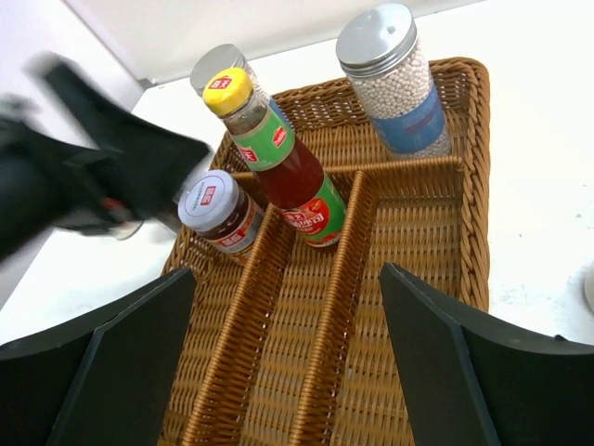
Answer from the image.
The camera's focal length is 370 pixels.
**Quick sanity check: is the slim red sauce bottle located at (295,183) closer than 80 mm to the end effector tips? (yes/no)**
No

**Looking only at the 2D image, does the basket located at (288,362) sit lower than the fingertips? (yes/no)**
Yes

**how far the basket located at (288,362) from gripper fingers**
198 mm

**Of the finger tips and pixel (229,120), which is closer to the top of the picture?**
Pixel (229,120)

